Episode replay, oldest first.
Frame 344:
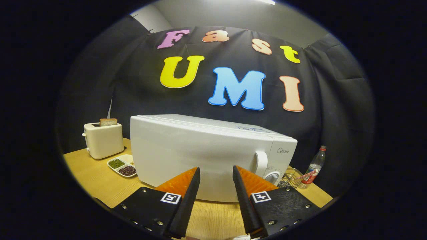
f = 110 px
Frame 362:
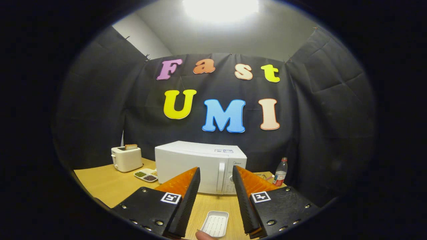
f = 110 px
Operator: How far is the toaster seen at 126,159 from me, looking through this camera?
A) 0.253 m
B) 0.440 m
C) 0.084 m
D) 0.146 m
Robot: B
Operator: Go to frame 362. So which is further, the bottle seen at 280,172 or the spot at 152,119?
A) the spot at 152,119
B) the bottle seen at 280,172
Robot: A
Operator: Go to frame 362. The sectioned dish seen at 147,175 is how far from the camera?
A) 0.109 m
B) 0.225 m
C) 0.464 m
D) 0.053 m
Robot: C
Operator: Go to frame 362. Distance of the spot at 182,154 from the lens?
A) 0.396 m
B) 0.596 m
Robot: A
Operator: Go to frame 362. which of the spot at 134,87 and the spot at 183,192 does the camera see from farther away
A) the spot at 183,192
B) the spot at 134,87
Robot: B
